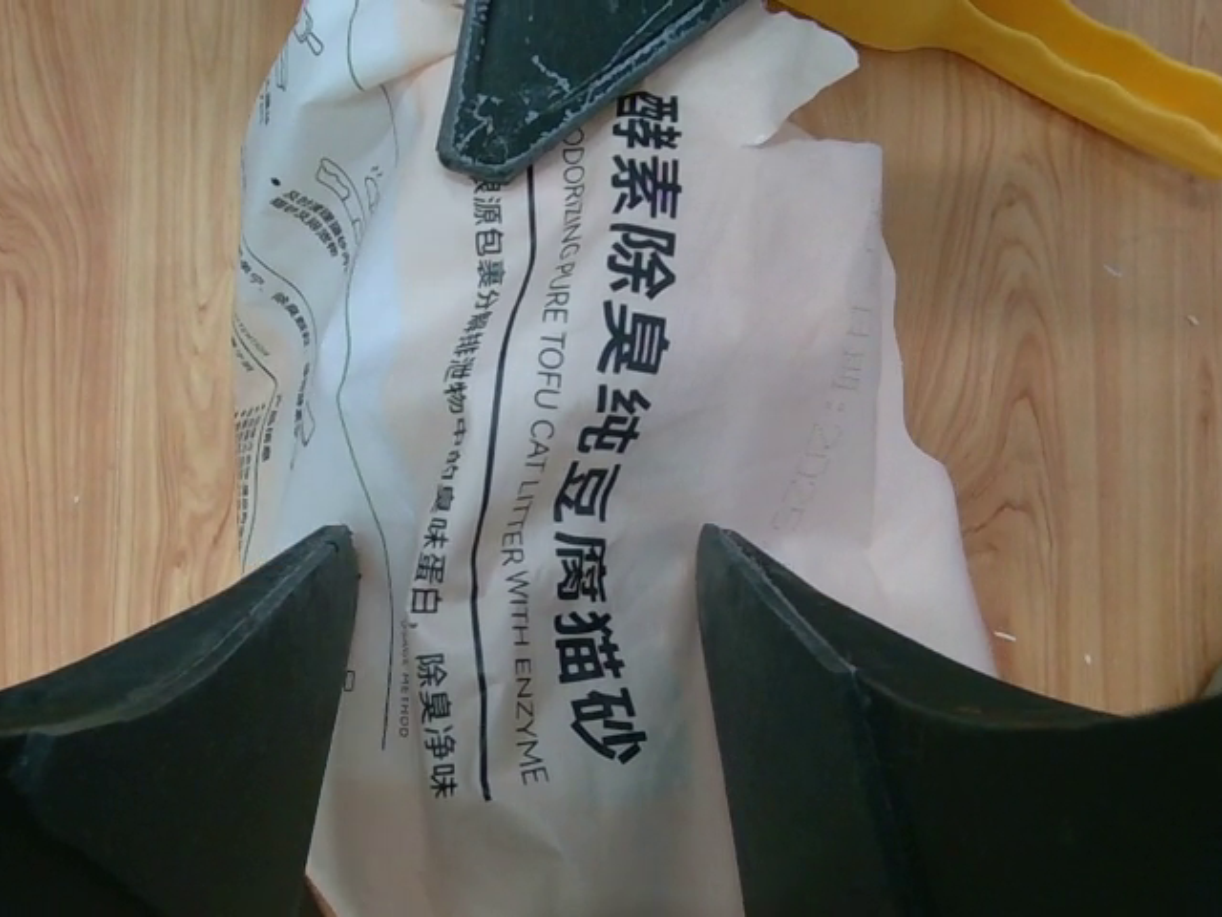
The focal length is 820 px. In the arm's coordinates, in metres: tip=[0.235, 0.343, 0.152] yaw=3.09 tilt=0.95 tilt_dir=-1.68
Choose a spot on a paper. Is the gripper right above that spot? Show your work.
Paper: at (568, 358)
Where the gripper would land: (490, 553)
Offset right in the picture ≈ 0.011 m
Offset up in the picture ≈ 0.031 m
Picture right, in the arm's axes = (cos(yaw), sin(yaw)) = (cos(3.09), sin(3.09)) = (-0.999, 0.052)
Picture up, in the arm's axes = (-sin(yaw), cos(yaw)) = (-0.052, -0.999)
Move = offset right × picture right + offset up × picture up = 0.011 × (-0.999, 0.052) + 0.031 × (-0.052, -0.999) = (-0.013, -0.030) m
Target = tip + move = (0.235, 0.343) + (-0.013, -0.030) = (0.222, 0.313) m
Distance to move = √((-0.013)² + (-0.030)²) = 0.033 m
Lined up (within 0.02 m)? 0.033 ≥ 0.02, so no
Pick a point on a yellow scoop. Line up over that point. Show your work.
Yellow scoop: at (1152, 100)
Where the gripper would land: (490, 553)
Offset right in the picture ≈ 0.233 m
Offset up in the picture ≈ 0.149 m
Picture right, in the arm's axes = (cos(yaw), sin(yaw)) = (cos(3.09), sin(3.09)) = (-0.999, 0.052)
Picture up, in the arm's axes = (-sin(yaw), cos(yaw)) = (-0.052, -0.999)
Move = offset right × picture right + offset up × picture up = 0.233 × (-0.999, 0.052) + 0.149 × (-0.052, -0.999) = (-0.241, -0.137) m
Target = tip + move = (0.235, 0.343) + (-0.241, -0.137) = (-0.006, 0.206) m
Distance to move = √((-0.241)² + (-0.137)²) = 0.277 m
Lined up before moving (within 0.02 m)? 0.277 ≥ 0.02, so no
